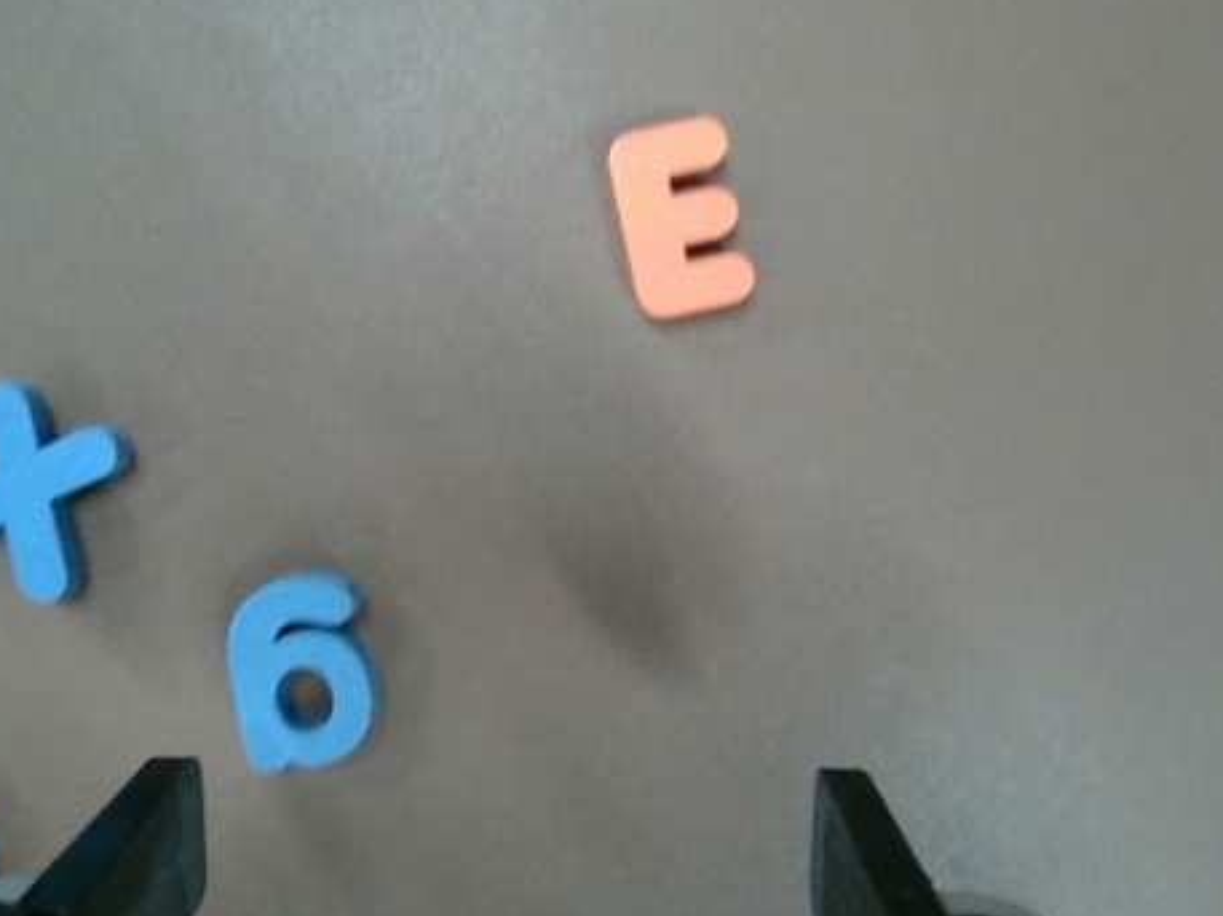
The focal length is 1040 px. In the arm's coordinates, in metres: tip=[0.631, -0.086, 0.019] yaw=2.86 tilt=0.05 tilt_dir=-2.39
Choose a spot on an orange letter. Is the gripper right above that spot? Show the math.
Orange letter: pixel (665, 223)
Where the gripper would land: (515, 759)
Gap right in the picture ≈ 0.028 m
Gap up in the picture ≈ 0.095 m
Picture right, in the arm's axes = (cos(yaw), sin(yaw)) = (cos(2.86), sin(2.86)) = (-0.961, 0.278)
Picture up, in the arm's axes = (-sin(yaw), cos(yaw)) = (-0.278, -0.961)
Move = gap right × picture right + gap up × picture up = 0.028 × (-0.961, 0.278) + 0.095 × (-0.278, -0.961) = (-0.053, -0.084) m
Goal = tip + move = (0.631, -0.086) + (-0.053, -0.084) = (0.578, -0.170) m
Length of the move = √((-0.053)² + (-0.084)²) = 0.099 m
Lined up (within 0.02 m)? 0.099 ≥ 0.02, so no
